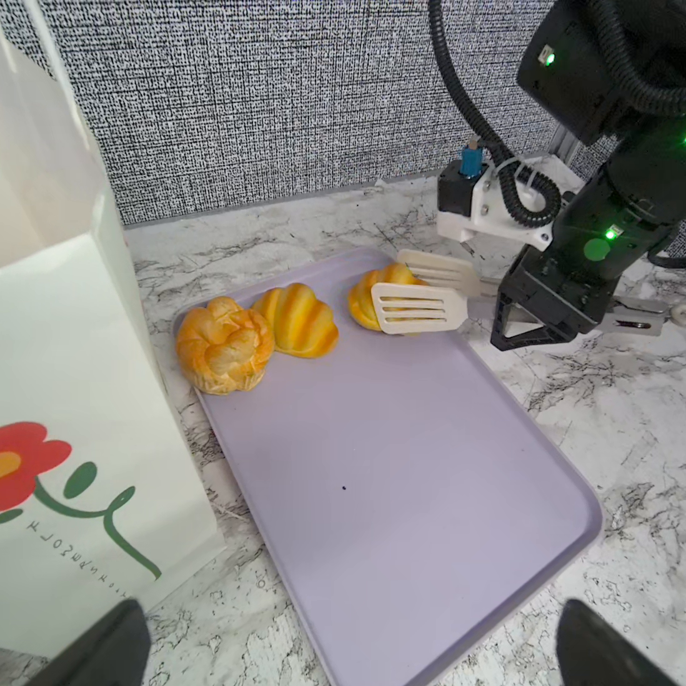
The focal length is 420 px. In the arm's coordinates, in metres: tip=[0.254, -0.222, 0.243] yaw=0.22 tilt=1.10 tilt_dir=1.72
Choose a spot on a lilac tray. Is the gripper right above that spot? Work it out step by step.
Lilac tray: at (378, 486)
Going straight down, the gripper lands at: (299, 677)
Offset right in the picture ~ 0.060 m
Offset up in the picture ~ 0.127 m
Picture right, in the arm's axes = (cos(yaw), sin(yaw)) = (cos(0.22), sin(0.22)) = (0.976, 0.218)
Picture up, in the arm's axes = (-sin(yaw), cos(yaw)) = (-0.218, 0.976)
Move = offset right * picture right + offset up * picture up = 0.060 * (0.976, 0.218) + 0.127 * (-0.218, 0.976) = (0.031, 0.137) m
New position = tip + move = (0.254, -0.222) + (0.031, 0.137) = (0.285, -0.085) m
Length of the move = sqrt(0.031**2 + 0.137**2) = 0.140 m
Lined up (within 0.02 m)? 0.140 >= 0.02, so no
